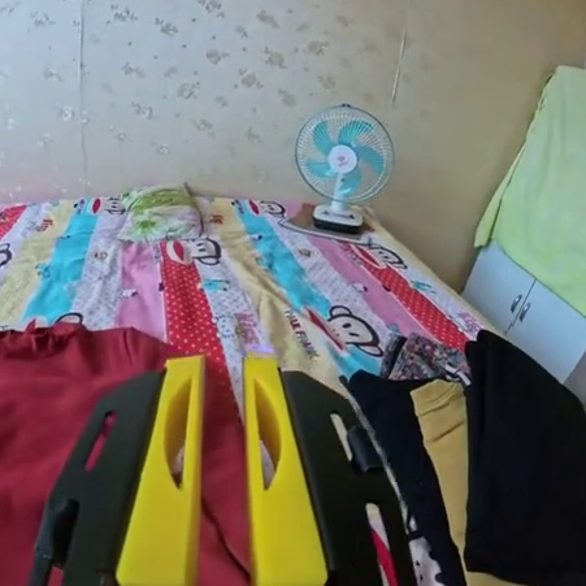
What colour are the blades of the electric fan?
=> The blades of the electric fan are blue.
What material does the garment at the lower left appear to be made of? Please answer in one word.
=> Fabric
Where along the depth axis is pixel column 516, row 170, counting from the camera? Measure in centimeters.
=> 178.8 centimetres
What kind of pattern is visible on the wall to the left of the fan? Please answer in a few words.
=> A scattered floral pattern
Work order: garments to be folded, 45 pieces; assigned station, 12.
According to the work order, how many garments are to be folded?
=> The work order specifies that 45 pieces are to be folded.
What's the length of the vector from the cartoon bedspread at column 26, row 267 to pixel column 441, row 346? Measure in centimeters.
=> 108.9 centimetres
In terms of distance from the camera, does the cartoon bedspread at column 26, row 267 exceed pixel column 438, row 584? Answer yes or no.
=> yes
